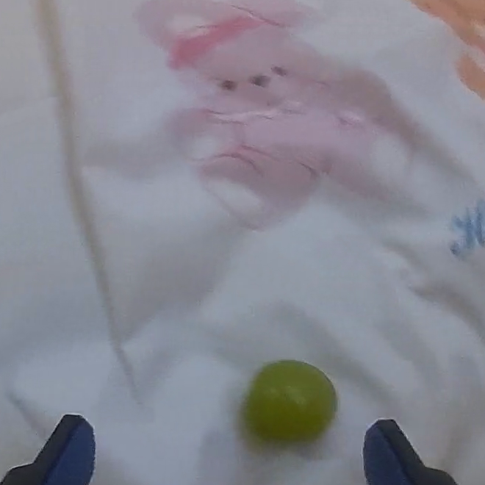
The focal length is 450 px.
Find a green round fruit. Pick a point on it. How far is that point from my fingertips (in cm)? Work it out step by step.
Where the fingertips would meet: at (227, 425), depth ≈ 13.1 cm
Green round fruit: at (292, 400), depth ≈ 14.8 cm
Forward = object depth − fingertip depth = 14.8 − 13.1 = 1.7 cm
Right of the fingertips ≈ 2.1 cm
Down from the fingertips ≈ -0.4 cm
Distance = √(forward² + right² + down²) = √(1.7² + 2.1² + (-0.4)²) = 2.7 cm
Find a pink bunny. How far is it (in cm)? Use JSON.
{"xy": [280, 118], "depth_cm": 20.0}
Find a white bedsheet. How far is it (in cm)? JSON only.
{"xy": [92, 125], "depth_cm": 17.5}
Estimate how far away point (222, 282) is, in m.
0.177
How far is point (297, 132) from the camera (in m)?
0.198
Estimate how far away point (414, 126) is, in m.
0.198
